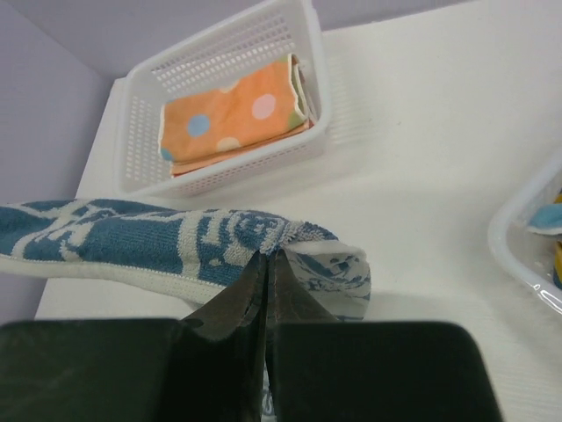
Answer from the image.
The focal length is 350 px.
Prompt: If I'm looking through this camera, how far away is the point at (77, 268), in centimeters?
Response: 18.5 centimeters

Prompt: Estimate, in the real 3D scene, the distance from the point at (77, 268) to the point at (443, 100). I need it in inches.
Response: 18.4 inches

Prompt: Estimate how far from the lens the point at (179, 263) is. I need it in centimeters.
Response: 16.5 centimeters

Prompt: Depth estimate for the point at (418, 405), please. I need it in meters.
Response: 0.029 meters

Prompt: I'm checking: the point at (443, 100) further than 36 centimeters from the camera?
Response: yes

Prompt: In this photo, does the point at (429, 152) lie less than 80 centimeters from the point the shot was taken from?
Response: yes

